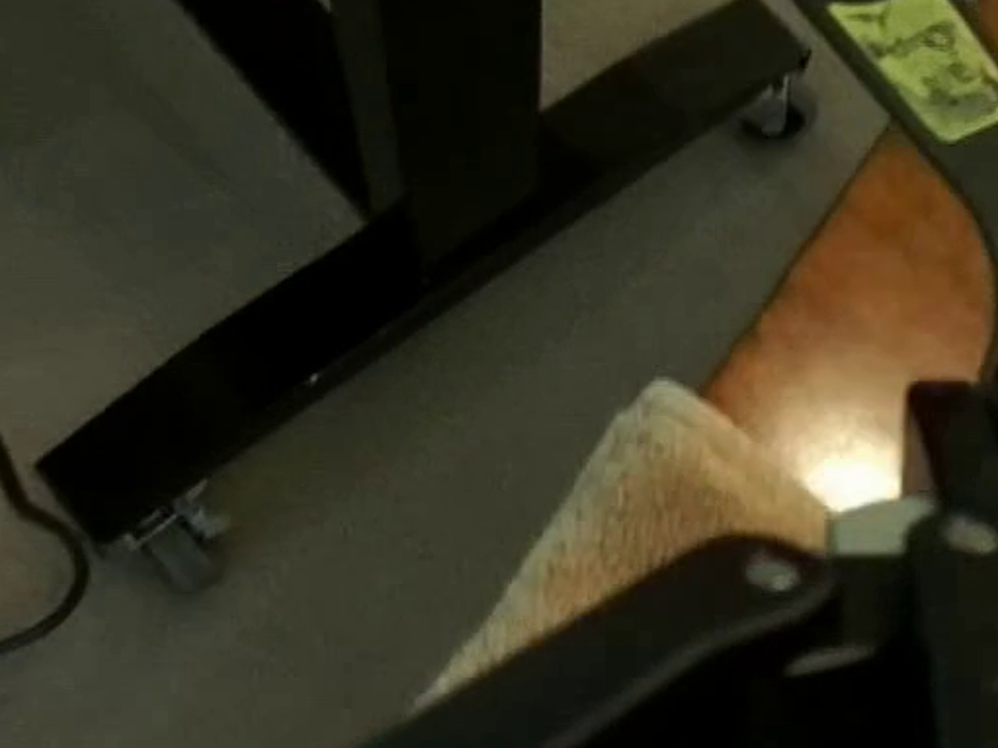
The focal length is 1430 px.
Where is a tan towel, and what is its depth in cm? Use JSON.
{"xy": [676, 487], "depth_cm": 27.7}
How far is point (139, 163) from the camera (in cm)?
109.6
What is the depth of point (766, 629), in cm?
11.3
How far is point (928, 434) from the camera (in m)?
0.153
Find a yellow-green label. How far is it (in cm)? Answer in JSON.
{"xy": [911, 32], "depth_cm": 18.6}
